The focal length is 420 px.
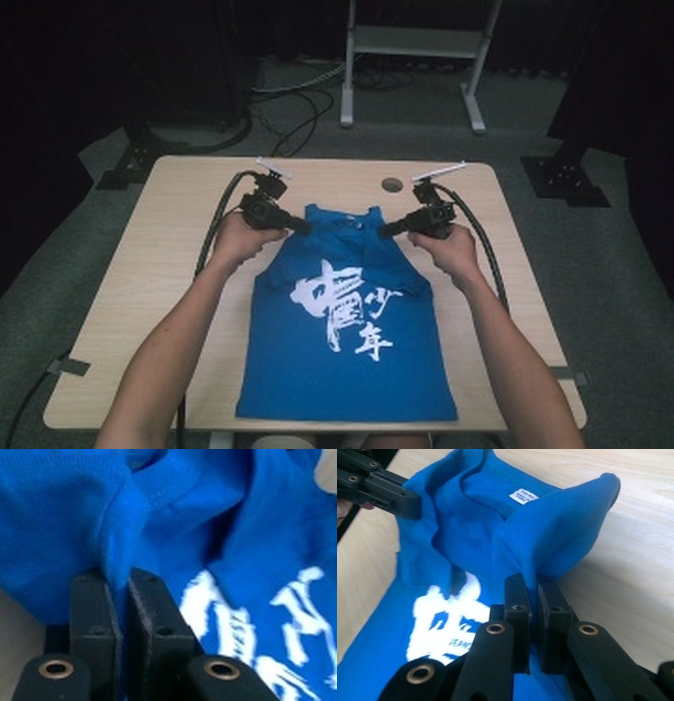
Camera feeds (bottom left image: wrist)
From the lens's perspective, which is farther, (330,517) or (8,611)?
(330,517)

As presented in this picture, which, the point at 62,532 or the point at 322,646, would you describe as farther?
the point at 322,646

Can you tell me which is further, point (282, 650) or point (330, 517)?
point (330, 517)

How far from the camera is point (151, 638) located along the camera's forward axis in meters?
0.079

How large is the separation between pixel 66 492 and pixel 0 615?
8.4 cm

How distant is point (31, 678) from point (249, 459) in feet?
0.501

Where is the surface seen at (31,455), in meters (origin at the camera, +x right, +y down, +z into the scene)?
(-0.037, -0.033, 0.109)

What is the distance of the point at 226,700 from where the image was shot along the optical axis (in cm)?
6.6

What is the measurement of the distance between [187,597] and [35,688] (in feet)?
0.533

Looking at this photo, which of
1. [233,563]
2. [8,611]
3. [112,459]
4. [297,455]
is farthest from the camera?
[233,563]

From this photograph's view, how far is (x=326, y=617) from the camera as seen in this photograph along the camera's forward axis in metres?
0.275

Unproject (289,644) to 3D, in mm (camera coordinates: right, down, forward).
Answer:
(65, 38, 250)

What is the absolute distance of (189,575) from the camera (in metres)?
0.229

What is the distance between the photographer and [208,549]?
236mm

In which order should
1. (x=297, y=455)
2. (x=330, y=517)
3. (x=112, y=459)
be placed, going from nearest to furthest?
(x=112, y=459)
(x=297, y=455)
(x=330, y=517)

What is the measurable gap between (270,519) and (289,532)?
0.044 meters

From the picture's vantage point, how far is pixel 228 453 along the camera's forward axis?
19.0 cm

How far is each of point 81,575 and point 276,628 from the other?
6.43 inches

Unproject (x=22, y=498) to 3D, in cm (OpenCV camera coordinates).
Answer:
(-3.7, -2.0, 10.2)

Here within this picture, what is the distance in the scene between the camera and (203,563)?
236mm

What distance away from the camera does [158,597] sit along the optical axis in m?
0.095

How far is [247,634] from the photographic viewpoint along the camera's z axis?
0.235 metres
